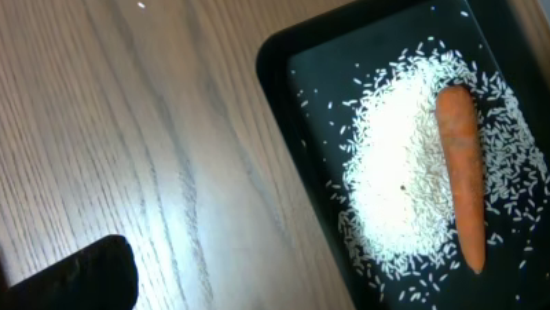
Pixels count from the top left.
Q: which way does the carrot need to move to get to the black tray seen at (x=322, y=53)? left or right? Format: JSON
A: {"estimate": "left"}
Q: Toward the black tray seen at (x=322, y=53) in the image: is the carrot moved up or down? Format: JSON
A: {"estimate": "up"}
